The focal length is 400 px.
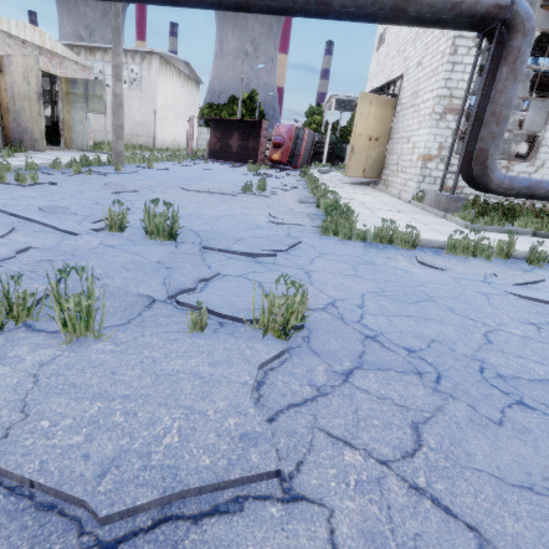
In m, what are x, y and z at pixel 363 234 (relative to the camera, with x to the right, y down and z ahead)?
(1.43, -0.64, 6.78)

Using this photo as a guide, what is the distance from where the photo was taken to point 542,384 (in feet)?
8.94

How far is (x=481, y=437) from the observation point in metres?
2.06

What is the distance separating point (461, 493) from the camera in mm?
1661

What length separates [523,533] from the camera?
59.7 inches

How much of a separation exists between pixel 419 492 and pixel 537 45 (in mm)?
38153

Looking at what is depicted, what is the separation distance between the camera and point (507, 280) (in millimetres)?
5339

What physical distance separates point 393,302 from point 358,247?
2.42m

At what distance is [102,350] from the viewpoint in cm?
231

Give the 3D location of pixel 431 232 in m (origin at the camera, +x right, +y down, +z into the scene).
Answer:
(3.22, -0.82, 8.67)

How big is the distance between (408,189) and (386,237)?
1109cm

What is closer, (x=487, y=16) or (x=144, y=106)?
(x=487, y=16)

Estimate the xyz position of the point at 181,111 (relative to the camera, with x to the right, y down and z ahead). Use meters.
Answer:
(-10.19, -17.47, 43.67)

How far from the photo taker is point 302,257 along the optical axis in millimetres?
5230

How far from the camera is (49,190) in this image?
26.6 ft

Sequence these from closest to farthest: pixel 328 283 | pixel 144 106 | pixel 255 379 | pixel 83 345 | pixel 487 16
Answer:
pixel 255 379 < pixel 83 345 < pixel 328 283 < pixel 487 16 < pixel 144 106

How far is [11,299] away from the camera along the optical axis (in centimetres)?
276

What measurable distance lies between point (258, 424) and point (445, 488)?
0.82m

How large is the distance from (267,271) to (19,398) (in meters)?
2.97

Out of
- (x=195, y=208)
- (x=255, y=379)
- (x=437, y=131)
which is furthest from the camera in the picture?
(x=437, y=131)

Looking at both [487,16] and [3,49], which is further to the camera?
[3,49]

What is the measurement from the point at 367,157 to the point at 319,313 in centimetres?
1934

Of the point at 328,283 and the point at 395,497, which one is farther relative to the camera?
the point at 328,283
